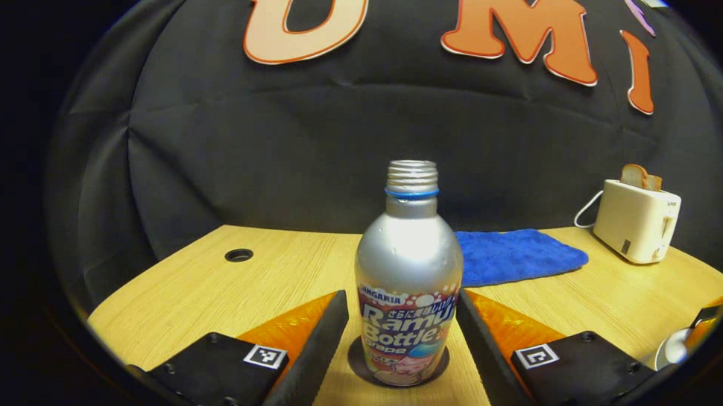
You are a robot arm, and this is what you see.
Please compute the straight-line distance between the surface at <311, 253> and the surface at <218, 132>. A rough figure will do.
33 centimetres
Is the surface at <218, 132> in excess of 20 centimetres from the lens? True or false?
true
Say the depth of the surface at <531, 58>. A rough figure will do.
28 centimetres
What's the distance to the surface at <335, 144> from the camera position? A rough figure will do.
40 centimetres
